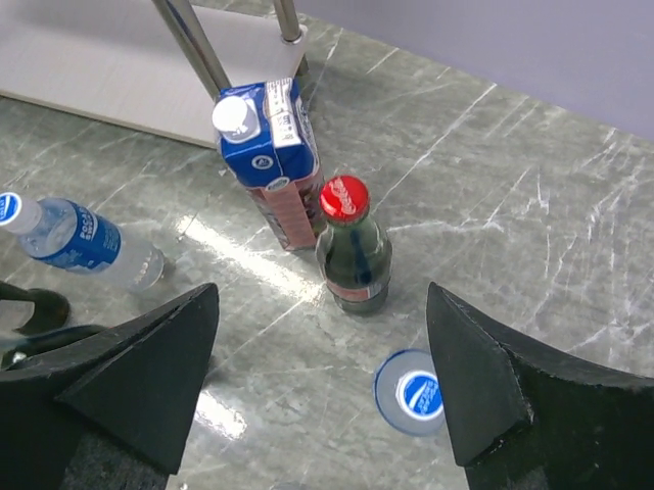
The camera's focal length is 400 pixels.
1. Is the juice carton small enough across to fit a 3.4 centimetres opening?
No.
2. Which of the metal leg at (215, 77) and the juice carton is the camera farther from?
The metal leg.
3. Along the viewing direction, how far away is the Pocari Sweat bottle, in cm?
Approximately 35.9 centimetres.
